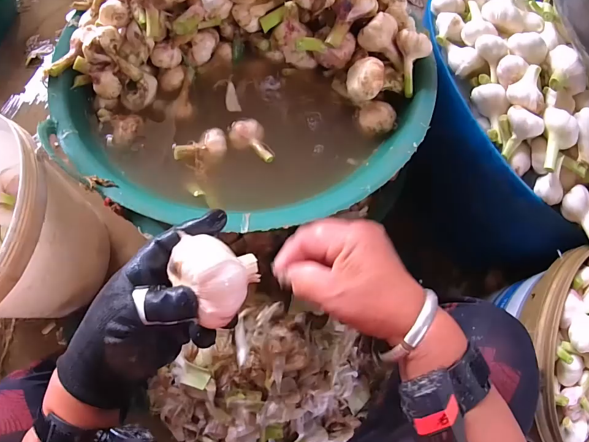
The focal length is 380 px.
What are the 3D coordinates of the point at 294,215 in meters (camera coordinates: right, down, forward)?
(0.000, -0.006, 0.403)

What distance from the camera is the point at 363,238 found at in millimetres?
250

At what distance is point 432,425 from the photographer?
18.9 centimetres

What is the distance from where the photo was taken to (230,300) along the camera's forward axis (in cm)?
23.5

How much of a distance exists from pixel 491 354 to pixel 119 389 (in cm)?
30.5

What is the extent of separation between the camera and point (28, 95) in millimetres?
803

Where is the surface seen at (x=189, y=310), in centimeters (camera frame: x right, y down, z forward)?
(-6.7, 5.8, 23.1)

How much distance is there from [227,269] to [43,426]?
0.622ft

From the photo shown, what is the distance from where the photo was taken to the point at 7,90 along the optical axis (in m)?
0.793

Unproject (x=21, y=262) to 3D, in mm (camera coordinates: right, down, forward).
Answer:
(-332, 44, 372)

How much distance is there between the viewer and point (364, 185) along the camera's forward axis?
0.416m

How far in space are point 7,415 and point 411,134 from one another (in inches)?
20.78

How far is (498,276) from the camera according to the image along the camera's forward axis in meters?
0.706

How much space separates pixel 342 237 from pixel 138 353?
0.166 meters

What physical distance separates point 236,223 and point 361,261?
0.178m

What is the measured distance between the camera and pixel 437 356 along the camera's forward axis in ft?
0.750

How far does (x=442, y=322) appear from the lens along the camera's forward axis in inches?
9.55
